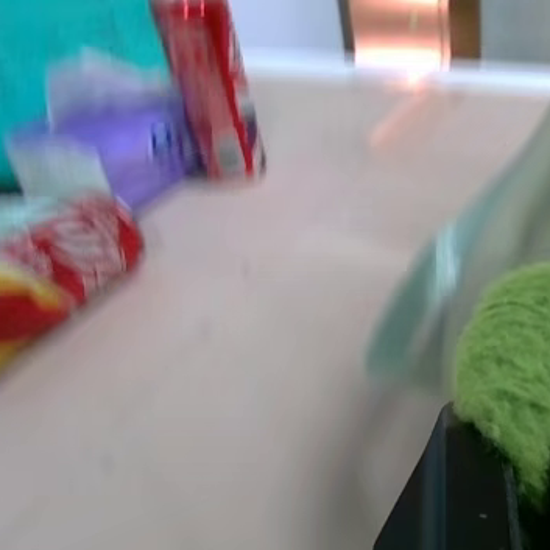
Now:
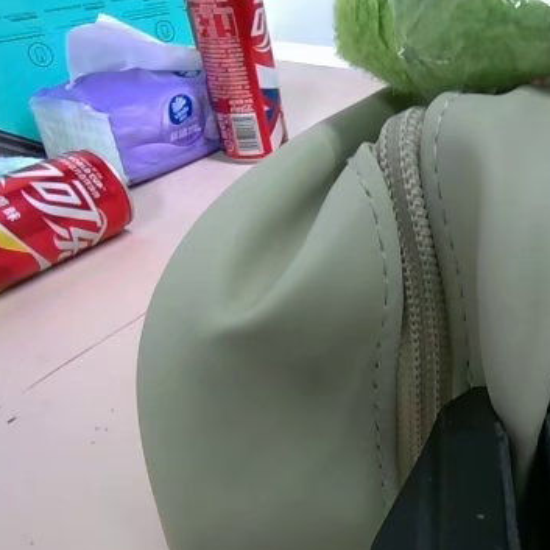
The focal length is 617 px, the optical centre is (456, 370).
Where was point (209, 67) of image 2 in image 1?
[187, 93]
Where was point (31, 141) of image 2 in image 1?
[3, 179]
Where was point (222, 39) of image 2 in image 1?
[199, 65]
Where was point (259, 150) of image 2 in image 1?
[242, 173]
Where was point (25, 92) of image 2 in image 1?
out of view
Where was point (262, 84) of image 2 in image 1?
[240, 107]
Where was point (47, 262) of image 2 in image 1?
[79, 307]
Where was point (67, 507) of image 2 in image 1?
[203, 535]
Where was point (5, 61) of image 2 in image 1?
out of view
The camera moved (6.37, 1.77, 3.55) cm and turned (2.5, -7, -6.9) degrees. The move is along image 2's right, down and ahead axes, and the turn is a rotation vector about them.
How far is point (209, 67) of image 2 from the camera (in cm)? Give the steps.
Same point in image 1: (187, 93)
Lens distortion: small
Corrected for the turn = (187, 93) rotated by (-2.5, 7, 6.9) degrees = (307, 111)
Disparity in x = 307 - 209 = 98 px
Pixels from centre = 307 - 456 = -149 px
Depth = (focal length × move right - pixels from centre × move ahead) / disparity = (617 × 6.37 - (-149) × 3.55) / 98 = (3930.29 - (-528.95)) / 98 = 4459.24 / 98 = 45.5 cm
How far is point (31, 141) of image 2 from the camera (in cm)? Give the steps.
Same point in image 1: (3, 179)
Lens distortion: too large to triangulate
Estimated depth ≈ 48.0 cm
